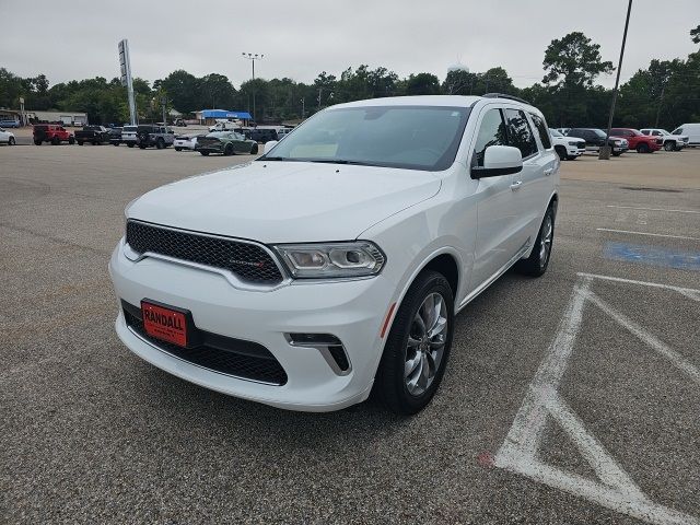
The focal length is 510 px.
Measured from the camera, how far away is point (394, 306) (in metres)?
2.40

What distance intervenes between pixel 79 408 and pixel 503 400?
2.43 meters

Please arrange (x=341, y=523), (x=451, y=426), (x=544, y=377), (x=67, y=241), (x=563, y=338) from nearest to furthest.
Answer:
(x=341, y=523)
(x=451, y=426)
(x=544, y=377)
(x=563, y=338)
(x=67, y=241)

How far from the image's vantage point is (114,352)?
3502 mm

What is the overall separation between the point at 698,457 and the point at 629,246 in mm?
5302

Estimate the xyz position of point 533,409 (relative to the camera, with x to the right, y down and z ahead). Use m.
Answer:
(1.05, 0.85, 2.90)

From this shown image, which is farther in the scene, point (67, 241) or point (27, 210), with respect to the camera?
point (27, 210)

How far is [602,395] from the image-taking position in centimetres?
307

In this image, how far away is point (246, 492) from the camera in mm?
2223

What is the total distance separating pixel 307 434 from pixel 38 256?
4876 millimetres

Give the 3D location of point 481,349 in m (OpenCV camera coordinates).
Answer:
(0.96, 0.63, 3.68)

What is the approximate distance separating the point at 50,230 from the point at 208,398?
5.88 metres

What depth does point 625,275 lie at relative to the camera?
18.6 ft

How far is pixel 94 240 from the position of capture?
268 inches

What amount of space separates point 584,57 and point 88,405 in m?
90.7

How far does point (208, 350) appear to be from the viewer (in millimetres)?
2480

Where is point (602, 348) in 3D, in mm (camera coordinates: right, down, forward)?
(1867, 636, 3742)

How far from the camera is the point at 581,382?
10.6 ft

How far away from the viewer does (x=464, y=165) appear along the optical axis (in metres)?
3.22

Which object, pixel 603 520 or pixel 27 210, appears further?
pixel 27 210

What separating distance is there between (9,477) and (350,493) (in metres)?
1.55

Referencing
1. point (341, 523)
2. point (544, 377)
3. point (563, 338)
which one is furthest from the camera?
point (563, 338)
